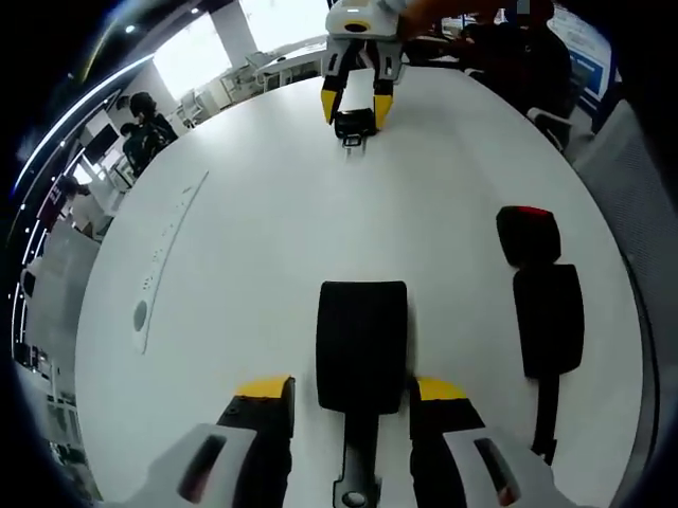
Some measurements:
Distance of the point at (x=257, y=313) from the lens? Tell me briefly. 6 inches, roughly.
Where along the depth axis is the point at (x=256, y=291), counting from the camera? Tell me briefly. Estimated at 7 inches.
From where this photo was taken, how far away is the point at (x=421, y=280)? Tell me briefly. Depth: 6 inches.
Quick one: depth of the point at (x=486, y=302)? Tell me briefly. About 5 inches.
